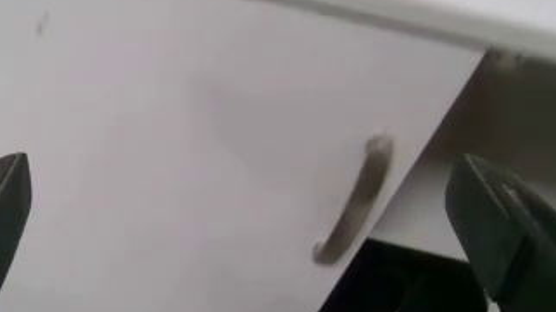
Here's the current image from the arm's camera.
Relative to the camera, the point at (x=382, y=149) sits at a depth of 24 cm.
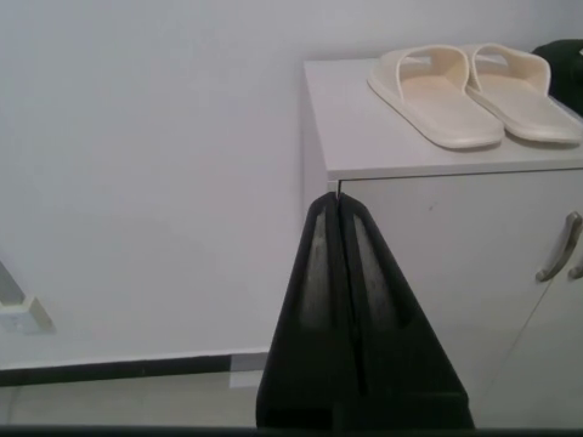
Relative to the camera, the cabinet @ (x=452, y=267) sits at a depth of 33 cm.
